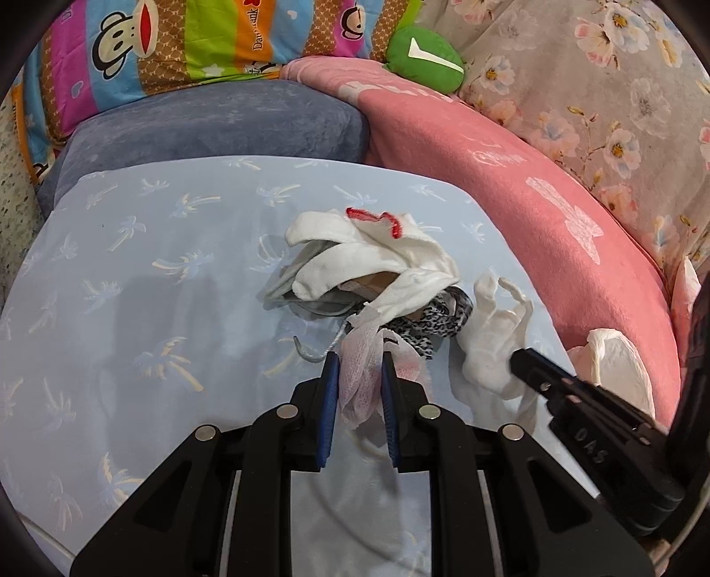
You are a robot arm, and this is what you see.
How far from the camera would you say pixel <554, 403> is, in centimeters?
10.0 cm

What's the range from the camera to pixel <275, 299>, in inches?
7.7 in

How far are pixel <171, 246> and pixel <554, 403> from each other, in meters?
0.298 m

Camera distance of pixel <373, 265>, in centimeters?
16.1 cm

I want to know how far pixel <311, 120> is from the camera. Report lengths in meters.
0.501 m

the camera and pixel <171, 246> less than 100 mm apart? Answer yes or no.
No

